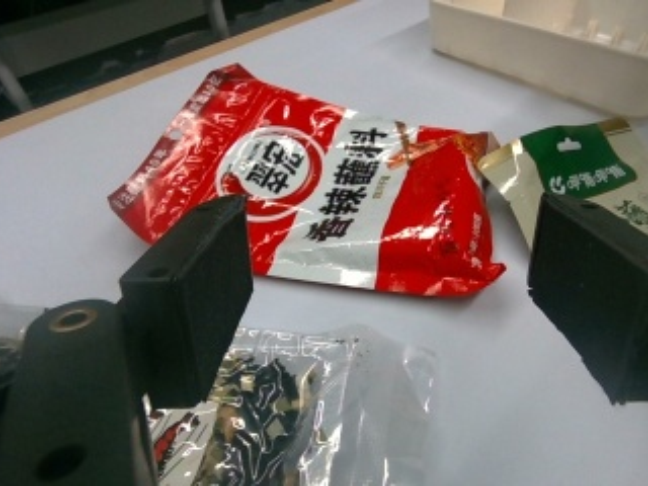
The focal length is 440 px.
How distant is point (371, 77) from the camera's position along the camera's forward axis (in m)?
0.394

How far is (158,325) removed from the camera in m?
0.077

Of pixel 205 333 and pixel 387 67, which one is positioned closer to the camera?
pixel 205 333

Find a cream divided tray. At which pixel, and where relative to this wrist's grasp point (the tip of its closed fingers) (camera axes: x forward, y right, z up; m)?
(565,69), offset (0.215, 0.172, 0.129)

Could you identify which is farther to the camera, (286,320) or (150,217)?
(150,217)

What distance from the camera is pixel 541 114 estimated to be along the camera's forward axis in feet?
1.085

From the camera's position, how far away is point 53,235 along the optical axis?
0.919ft

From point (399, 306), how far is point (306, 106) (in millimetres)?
178

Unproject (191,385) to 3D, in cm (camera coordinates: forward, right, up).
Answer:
(8.0, -2.3, -2.5)

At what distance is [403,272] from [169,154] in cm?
16.5

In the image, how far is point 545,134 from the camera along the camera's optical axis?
0.257 metres

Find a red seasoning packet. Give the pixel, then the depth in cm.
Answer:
[329, 193], 27.7 cm

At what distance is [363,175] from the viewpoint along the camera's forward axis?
0.284m

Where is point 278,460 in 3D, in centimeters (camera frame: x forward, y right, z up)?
(16.4, -1.6, -8.0)

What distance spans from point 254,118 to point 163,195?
0.089 m

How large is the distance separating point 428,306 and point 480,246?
0.041 metres

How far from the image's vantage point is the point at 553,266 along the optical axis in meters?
0.093

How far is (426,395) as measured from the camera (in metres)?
0.185

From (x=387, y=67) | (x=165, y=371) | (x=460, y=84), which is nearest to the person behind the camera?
(x=165, y=371)
